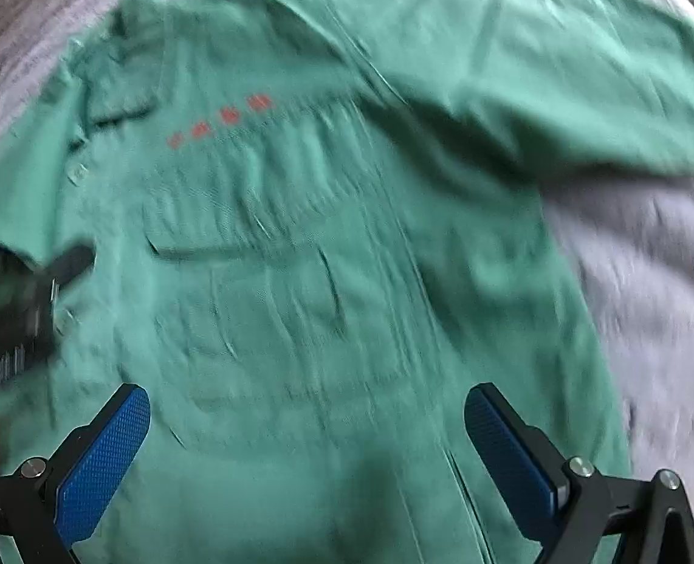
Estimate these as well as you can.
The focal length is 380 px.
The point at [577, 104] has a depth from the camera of 16 cm.
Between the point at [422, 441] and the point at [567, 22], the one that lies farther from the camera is the point at [567, 22].
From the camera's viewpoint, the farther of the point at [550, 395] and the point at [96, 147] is the point at [96, 147].
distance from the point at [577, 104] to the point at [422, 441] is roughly 19 cm
